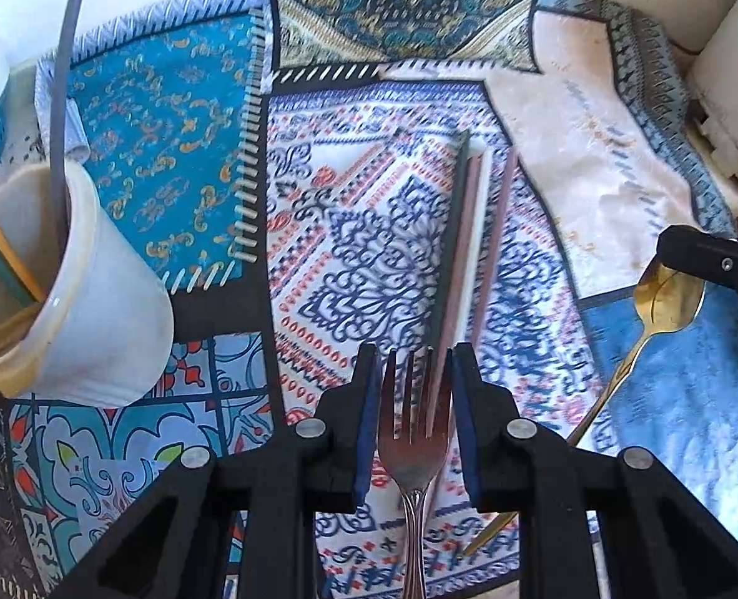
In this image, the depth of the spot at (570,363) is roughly 7 inches.
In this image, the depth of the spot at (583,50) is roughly 11 inches.
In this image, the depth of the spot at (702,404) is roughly 7 inches.
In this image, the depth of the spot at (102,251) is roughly 4 inches.
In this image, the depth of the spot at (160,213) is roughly 8 inches.
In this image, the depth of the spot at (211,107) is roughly 9 inches.
